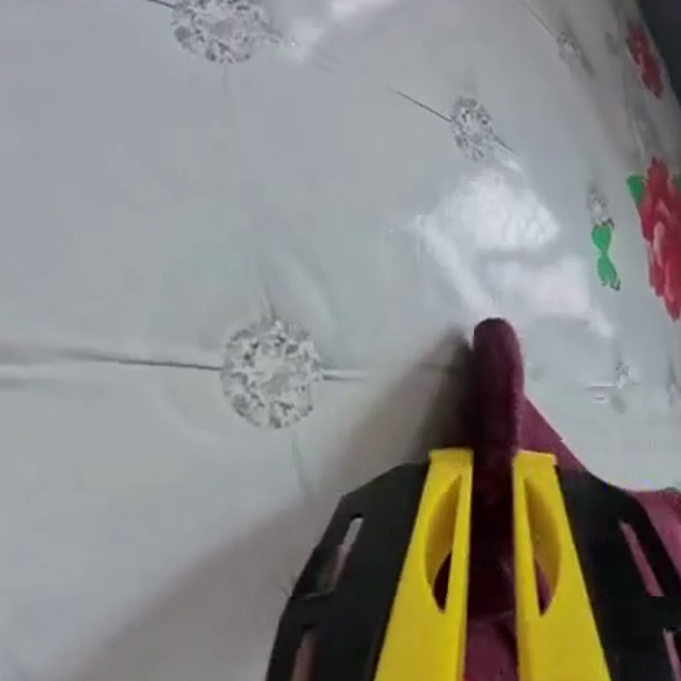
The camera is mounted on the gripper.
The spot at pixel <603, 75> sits 27.7 cm from the camera.
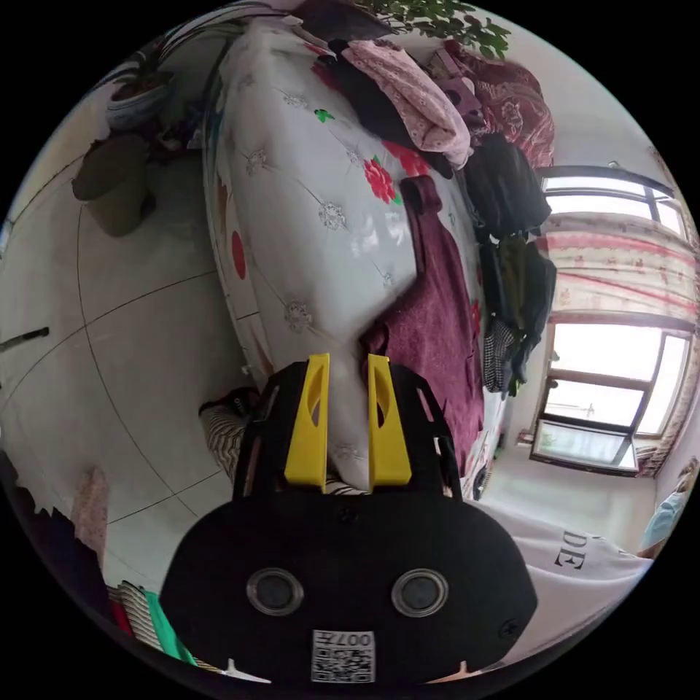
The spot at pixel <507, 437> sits 188.8 cm from the camera.
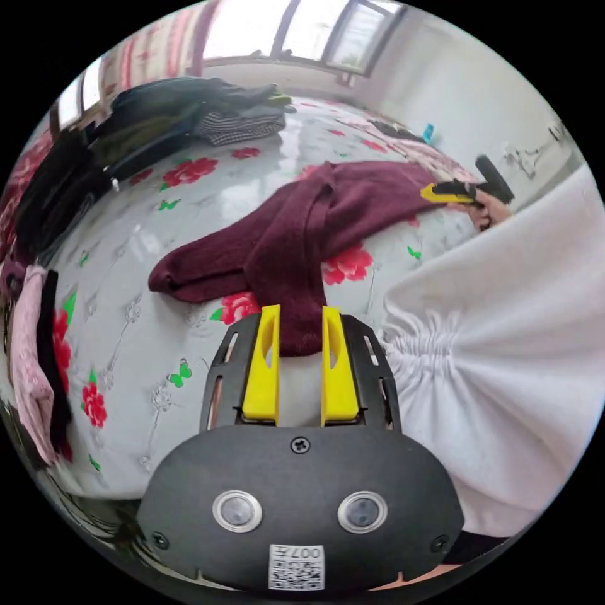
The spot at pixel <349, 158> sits 43.8 cm from the camera.
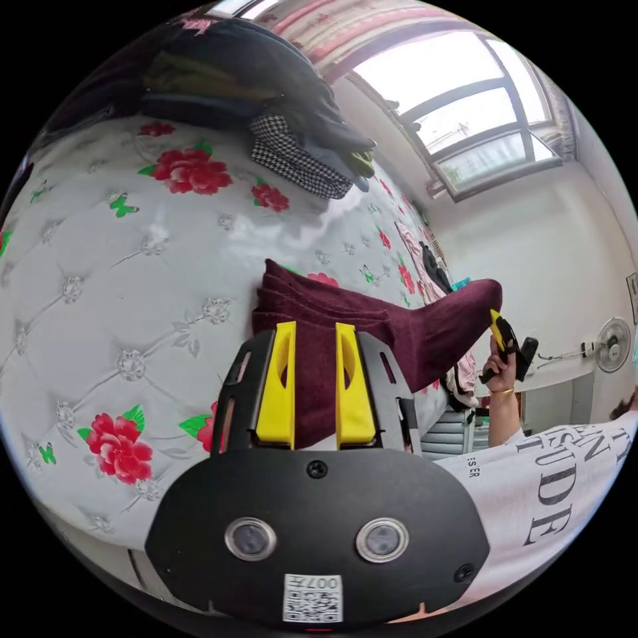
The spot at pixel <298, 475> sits 4.4 cm from the camera.
